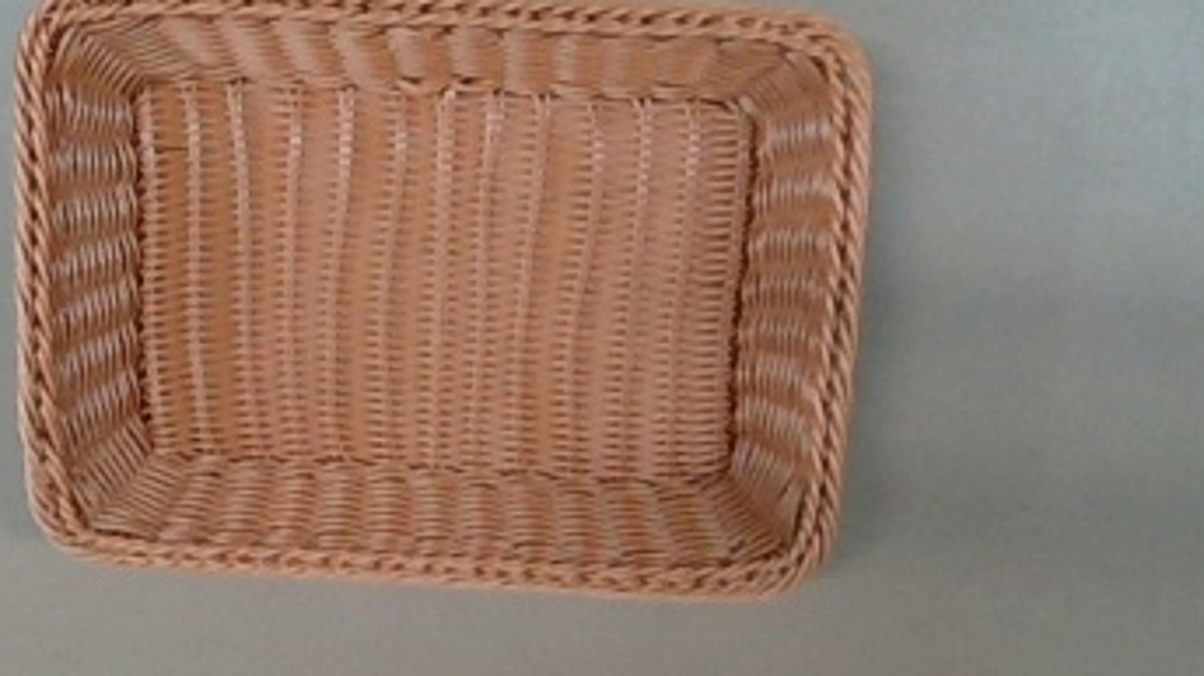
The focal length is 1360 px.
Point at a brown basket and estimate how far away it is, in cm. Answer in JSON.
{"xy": [418, 285], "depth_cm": 61.8}
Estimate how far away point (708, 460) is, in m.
0.63
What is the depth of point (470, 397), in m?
0.63
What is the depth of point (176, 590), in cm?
64.6
